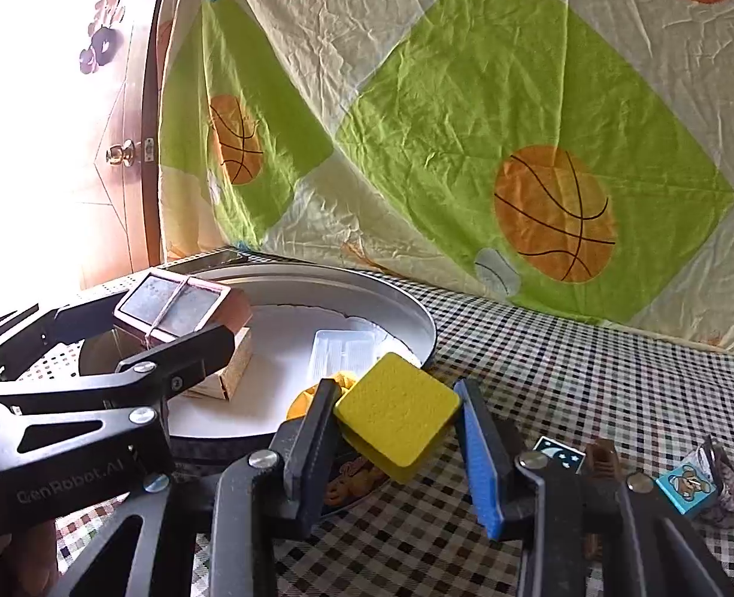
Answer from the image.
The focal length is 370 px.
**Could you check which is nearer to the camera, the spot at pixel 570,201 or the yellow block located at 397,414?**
The yellow block located at 397,414

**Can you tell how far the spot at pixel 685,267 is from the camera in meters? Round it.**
About 0.31 metres

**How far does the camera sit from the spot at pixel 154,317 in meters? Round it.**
About 0.15 metres

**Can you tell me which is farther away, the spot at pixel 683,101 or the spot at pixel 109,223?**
The spot at pixel 109,223

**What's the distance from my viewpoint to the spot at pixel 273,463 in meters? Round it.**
About 0.08 metres

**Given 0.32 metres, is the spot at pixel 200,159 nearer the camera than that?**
No

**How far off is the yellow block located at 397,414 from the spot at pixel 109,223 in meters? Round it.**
About 1.06 metres

